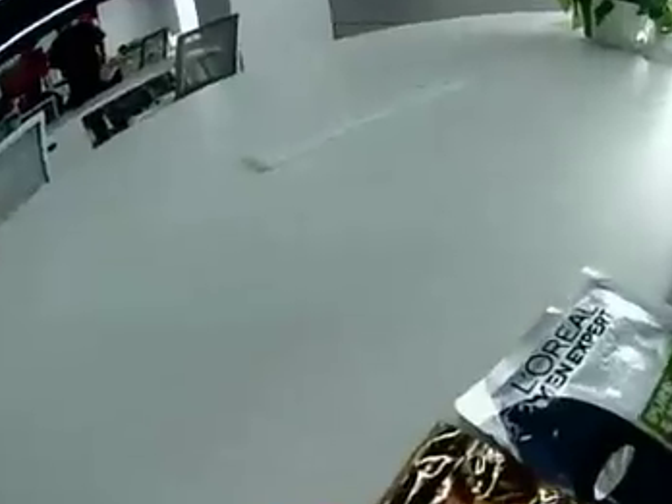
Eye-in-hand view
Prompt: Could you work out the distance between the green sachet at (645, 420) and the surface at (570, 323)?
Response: 5.9cm.

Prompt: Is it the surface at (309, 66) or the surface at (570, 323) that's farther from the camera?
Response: The surface at (309, 66).

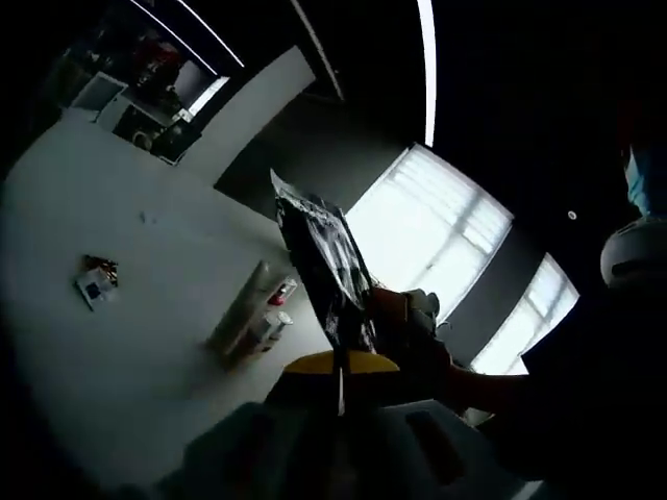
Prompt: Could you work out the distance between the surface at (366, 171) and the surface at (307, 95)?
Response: 201.9cm.

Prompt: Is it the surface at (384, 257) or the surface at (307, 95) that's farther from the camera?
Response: The surface at (307, 95).

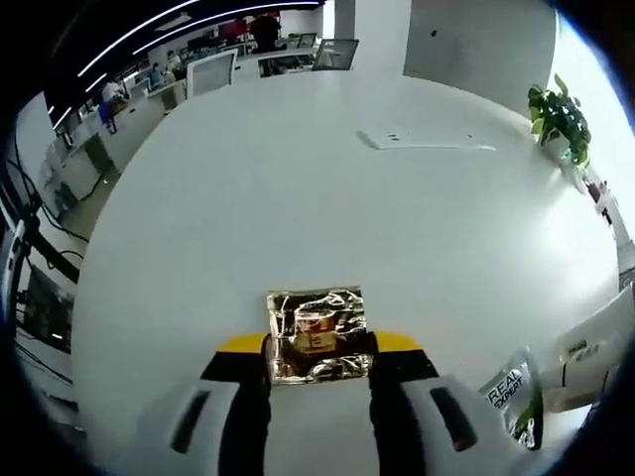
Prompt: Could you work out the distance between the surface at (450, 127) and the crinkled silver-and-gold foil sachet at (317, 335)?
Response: 42.2cm.

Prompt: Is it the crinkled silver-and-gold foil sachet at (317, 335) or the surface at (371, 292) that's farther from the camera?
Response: The surface at (371, 292).

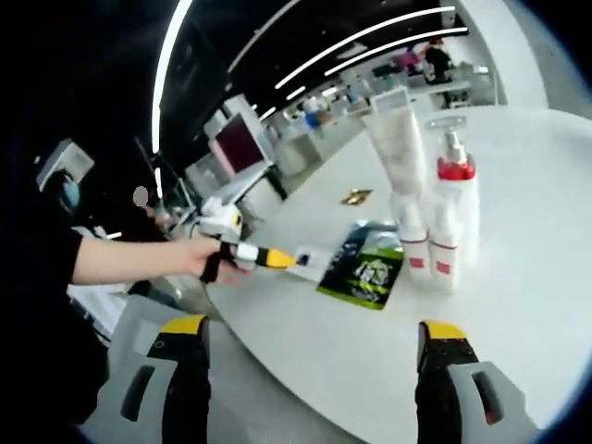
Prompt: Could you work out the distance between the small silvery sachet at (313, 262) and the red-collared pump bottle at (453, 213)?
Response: 25.8cm.

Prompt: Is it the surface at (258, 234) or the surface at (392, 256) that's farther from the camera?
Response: The surface at (258, 234).

